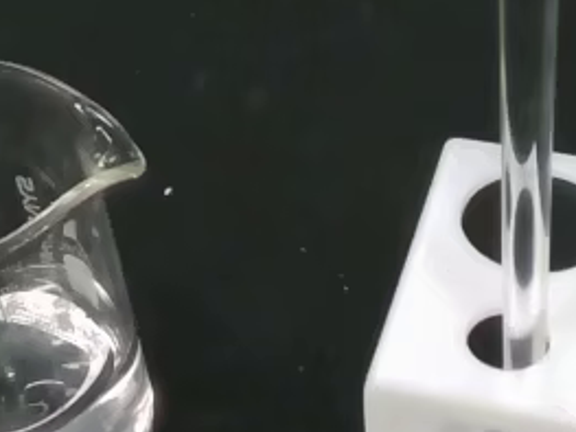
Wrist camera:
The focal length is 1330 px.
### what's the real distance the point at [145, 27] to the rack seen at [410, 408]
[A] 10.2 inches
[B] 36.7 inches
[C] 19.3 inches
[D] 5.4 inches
[A]

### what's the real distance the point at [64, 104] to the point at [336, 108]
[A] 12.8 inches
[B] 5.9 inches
[B]

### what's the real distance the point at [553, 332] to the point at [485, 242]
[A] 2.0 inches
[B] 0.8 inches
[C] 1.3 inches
[C]

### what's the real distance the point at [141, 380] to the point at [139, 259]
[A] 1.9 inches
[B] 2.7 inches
[B]

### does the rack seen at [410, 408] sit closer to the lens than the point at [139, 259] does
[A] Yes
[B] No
[A]

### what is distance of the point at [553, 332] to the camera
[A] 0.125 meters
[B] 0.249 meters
[B]

